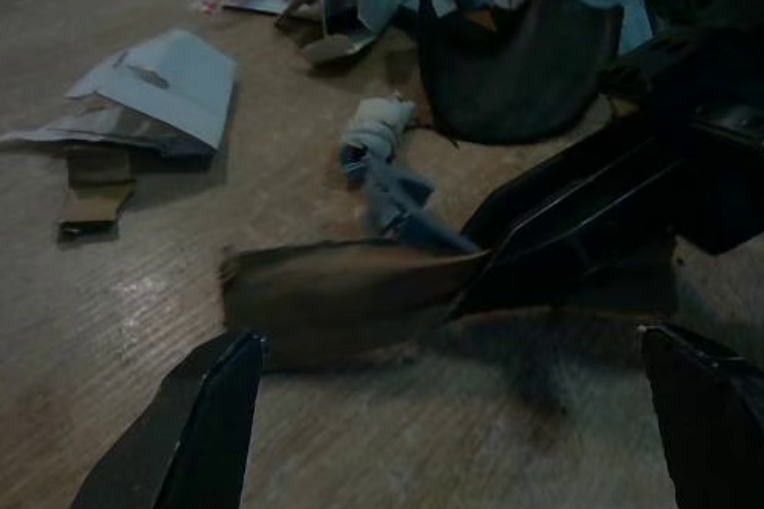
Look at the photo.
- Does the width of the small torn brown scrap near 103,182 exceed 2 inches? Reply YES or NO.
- NO
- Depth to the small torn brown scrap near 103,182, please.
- Roughly 9.3 inches
